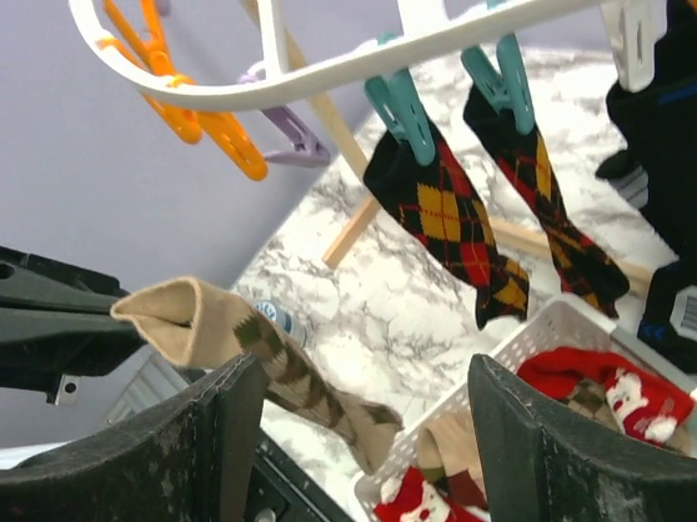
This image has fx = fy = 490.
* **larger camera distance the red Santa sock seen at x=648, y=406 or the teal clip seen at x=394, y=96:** the red Santa sock
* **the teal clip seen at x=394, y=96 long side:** 5.1 cm
